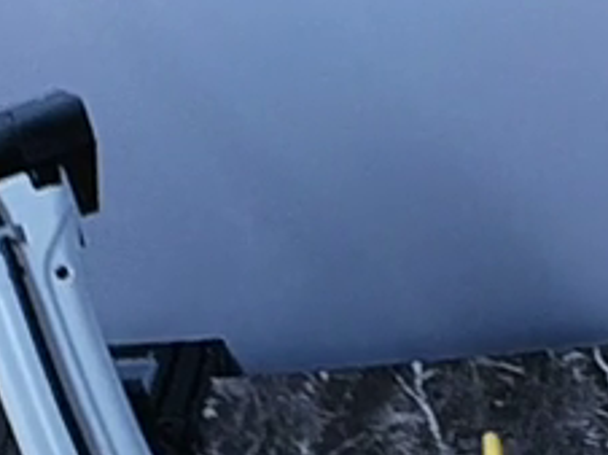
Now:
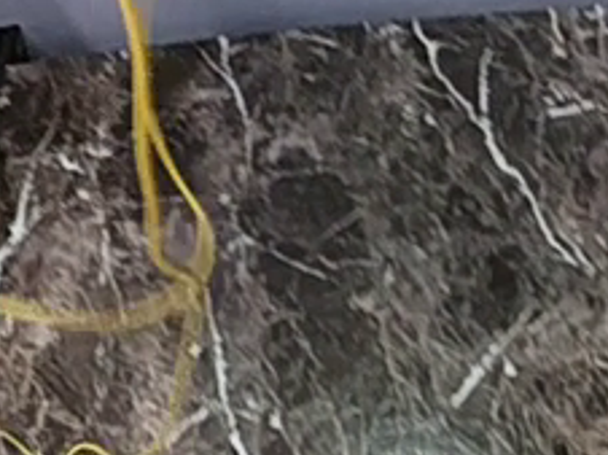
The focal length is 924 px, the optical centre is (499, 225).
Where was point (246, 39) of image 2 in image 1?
[438, 364]
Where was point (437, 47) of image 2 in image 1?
out of view
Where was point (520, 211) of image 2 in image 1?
out of view
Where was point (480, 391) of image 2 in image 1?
out of view
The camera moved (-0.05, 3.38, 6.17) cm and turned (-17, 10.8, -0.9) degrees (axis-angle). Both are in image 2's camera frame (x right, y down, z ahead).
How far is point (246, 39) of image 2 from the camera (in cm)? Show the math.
Match in image 1: (438, 364)
Lens distortion: too large to triangulate
Estimated depth: about 73.1 cm
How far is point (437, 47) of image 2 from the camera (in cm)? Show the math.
Match in image 1: out of view, so can't triangulate
Estimated depth: about 73.8 cm
